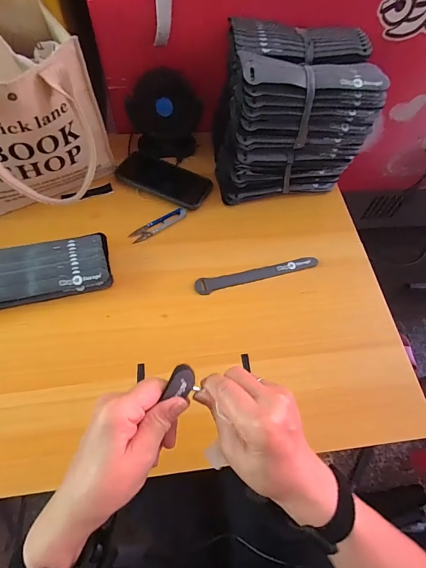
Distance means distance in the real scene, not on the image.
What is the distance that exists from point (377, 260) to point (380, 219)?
0.703ft

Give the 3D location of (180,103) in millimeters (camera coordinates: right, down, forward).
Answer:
(-55, -302, 553)

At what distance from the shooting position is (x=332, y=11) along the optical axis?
0.67m

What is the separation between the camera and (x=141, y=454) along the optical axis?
9.94 inches

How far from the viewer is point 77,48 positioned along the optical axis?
0.42 metres

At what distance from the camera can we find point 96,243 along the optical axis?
48.0 centimetres

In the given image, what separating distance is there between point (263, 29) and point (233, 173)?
0.679 feet

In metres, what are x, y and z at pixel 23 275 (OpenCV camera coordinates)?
(-0.263, -0.012, 0.459)

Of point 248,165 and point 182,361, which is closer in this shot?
point 182,361

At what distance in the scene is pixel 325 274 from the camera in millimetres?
517

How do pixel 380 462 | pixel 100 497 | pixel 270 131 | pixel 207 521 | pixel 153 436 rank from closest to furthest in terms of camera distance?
1. pixel 100 497
2. pixel 153 436
3. pixel 207 521
4. pixel 270 131
5. pixel 380 462

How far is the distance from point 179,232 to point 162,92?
0.745 ft

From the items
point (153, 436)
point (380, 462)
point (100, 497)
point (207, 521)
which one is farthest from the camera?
point (380, 462)

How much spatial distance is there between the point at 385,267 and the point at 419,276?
119mm

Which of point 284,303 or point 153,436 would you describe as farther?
point 284,303

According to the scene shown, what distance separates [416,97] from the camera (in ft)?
2.15

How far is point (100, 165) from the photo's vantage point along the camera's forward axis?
0.57 meters

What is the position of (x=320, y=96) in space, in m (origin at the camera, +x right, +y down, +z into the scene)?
(0.146, -0.255, 0.449)

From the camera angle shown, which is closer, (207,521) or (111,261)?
(207,521)

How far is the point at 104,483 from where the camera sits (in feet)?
0.79

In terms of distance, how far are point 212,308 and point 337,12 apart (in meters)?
0.66

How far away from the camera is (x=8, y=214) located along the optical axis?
1.760 ft

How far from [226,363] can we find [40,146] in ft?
1.31
